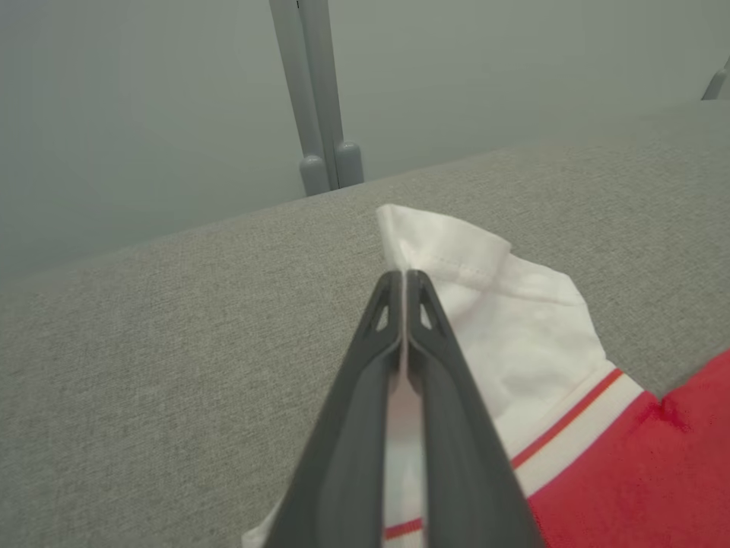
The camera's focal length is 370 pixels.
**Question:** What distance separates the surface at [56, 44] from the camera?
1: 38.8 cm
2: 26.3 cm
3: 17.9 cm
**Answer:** 1

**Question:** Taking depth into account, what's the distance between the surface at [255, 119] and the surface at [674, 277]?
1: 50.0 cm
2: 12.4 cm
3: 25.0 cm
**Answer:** 1

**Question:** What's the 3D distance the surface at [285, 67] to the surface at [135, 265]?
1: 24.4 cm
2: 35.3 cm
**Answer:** 2

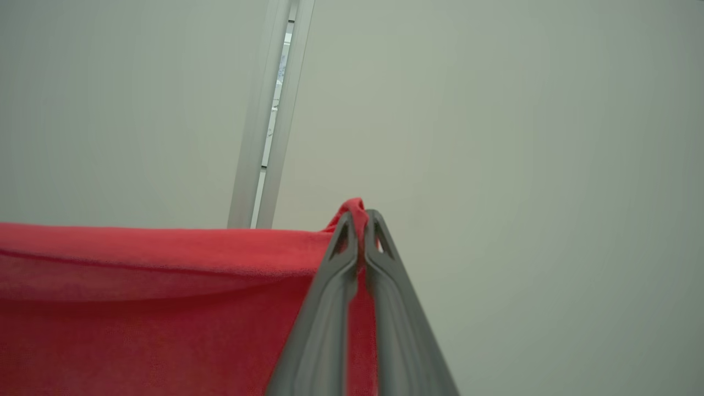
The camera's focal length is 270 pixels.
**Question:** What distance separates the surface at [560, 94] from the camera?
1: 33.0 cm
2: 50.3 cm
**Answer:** 2

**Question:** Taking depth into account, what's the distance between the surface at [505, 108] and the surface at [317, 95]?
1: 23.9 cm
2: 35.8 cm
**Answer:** 2

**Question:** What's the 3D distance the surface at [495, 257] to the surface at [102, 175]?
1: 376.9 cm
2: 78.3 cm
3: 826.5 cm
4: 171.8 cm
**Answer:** 2

